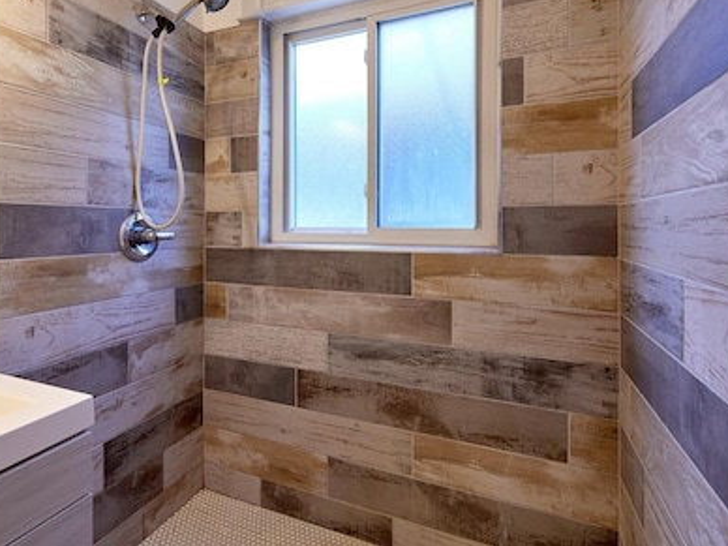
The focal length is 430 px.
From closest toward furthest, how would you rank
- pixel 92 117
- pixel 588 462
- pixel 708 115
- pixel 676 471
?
pixel 708 115 < pixel 676 471 < pixel 92 117 < pixel 588 462

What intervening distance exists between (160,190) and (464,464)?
1407mm

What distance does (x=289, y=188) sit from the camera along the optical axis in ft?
5.75

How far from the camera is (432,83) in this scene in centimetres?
157

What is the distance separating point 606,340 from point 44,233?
1623 millimetres

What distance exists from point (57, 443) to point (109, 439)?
67 centimetres

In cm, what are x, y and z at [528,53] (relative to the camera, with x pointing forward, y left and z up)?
(135, -48, 68)

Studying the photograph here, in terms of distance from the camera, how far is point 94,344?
125 cm

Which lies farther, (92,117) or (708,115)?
(92,117)

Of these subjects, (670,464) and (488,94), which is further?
(488,94)

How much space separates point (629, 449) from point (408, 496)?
0.69m

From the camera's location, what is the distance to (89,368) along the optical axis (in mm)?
1233

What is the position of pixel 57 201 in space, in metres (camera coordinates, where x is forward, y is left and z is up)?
(1.10, 0.89, 0.21)

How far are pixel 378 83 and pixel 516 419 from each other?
1.25 metres

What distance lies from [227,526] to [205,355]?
633 mm

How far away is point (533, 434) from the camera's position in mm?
1436

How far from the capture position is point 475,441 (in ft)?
4.88

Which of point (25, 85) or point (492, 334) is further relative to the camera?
point (492, 334)

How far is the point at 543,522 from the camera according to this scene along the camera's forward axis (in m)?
1.46

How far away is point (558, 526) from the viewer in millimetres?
1450

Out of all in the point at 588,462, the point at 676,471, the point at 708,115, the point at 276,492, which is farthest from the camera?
the point at 276,492

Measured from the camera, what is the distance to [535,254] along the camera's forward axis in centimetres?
139

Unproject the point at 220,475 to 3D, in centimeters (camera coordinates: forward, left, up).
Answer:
(178, 62, -83)
